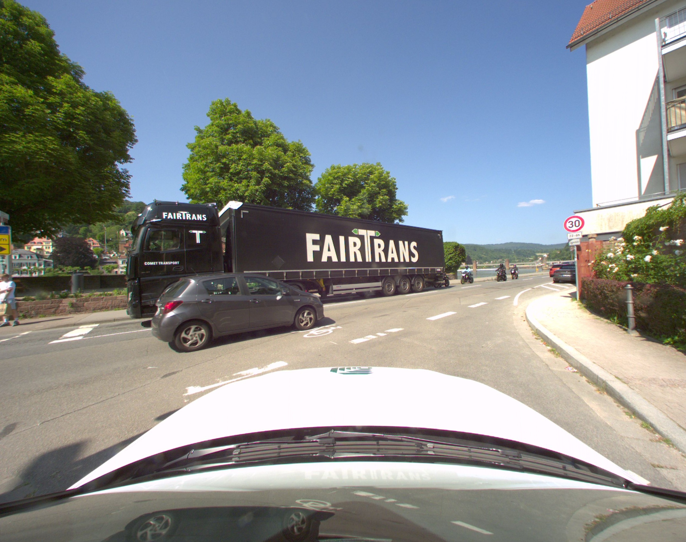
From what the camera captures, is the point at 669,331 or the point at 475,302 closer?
the point at 669,331

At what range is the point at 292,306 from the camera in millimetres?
6304

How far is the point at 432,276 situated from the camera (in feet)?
57.8

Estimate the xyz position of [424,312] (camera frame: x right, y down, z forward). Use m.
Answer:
(2.52, 1.41, 8.40)

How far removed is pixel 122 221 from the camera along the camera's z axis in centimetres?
1470

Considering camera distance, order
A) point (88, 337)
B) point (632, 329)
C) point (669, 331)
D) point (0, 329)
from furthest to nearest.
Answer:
point (0, 329)
point (88, 337)
point (632, 329)
point (669, 331)

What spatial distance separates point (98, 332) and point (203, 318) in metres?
4.72

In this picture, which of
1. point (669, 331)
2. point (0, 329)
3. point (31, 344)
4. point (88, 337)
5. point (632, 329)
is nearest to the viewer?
point (669, 331)

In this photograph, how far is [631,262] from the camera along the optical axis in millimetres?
6153

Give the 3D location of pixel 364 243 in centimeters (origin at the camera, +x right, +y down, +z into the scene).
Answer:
(86, -129, 1295)

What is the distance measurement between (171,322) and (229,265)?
4.68 m

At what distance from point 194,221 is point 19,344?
496cm

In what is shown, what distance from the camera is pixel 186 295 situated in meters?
5.16

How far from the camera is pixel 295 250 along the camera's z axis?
416 inches

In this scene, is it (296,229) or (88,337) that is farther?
(296,229)

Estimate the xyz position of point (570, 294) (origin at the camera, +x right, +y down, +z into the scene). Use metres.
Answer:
(10.23, 1.14, 11.80)

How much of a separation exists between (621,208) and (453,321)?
7508mm

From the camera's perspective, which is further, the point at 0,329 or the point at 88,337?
the point at 0,329

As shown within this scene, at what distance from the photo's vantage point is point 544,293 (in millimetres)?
13277

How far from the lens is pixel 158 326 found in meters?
4.66

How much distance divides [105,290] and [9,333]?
8008 mm

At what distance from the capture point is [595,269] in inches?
342

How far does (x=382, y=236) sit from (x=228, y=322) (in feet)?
33.3
